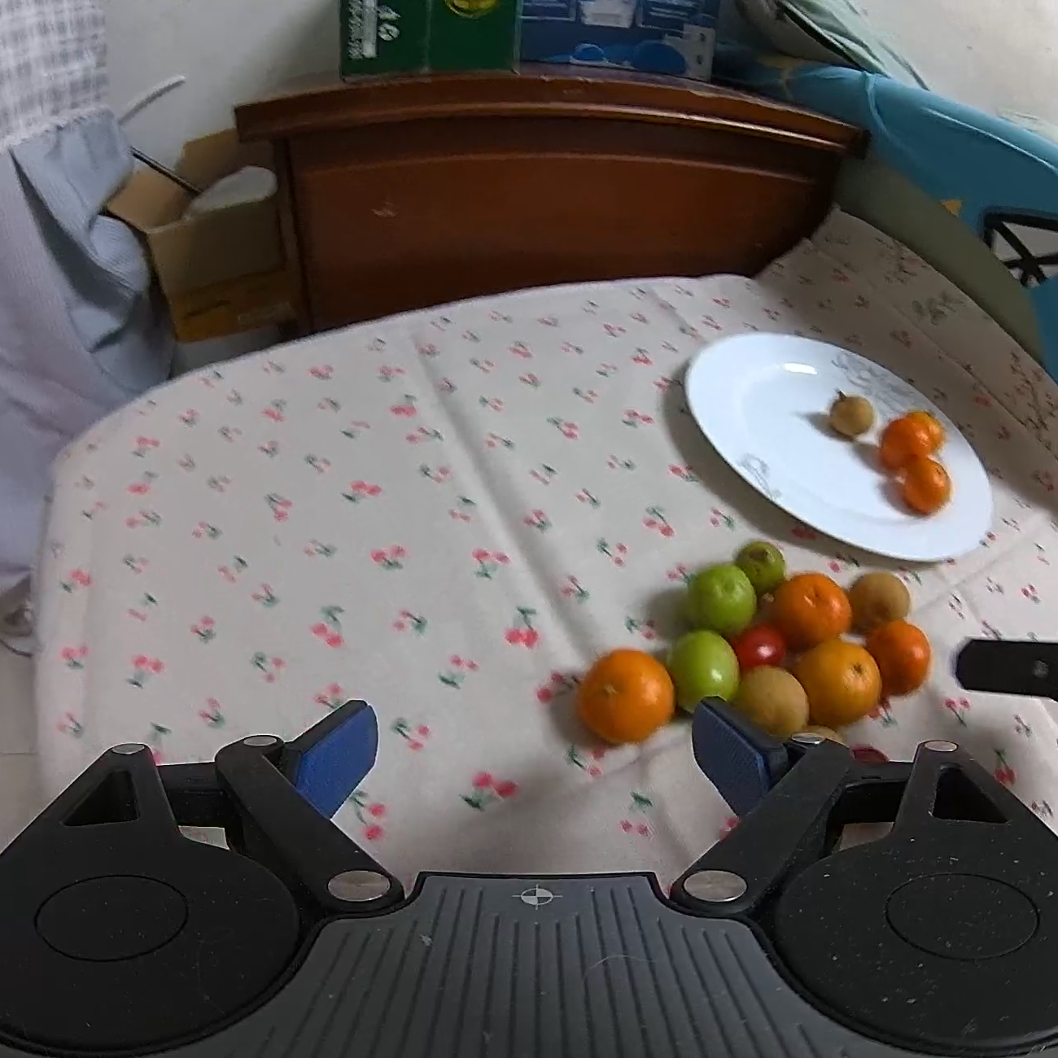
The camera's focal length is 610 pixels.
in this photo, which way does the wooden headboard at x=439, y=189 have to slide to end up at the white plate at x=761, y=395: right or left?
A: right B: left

A: right

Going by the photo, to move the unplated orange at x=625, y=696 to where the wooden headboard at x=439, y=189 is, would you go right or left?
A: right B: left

B: left

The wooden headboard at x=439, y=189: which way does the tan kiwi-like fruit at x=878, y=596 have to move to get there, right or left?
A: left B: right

A: left

